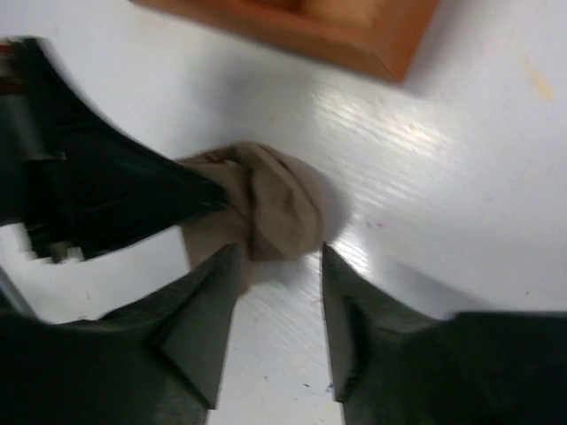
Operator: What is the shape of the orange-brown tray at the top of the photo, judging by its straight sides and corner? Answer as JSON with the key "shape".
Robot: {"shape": "rectangular"}
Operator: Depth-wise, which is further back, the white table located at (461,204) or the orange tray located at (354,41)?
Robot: the white table
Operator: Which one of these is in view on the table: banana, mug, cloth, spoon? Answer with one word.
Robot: cloth
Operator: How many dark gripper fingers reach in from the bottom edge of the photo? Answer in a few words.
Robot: two fingers
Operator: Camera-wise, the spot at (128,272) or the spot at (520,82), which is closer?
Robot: the spot at (520,82)
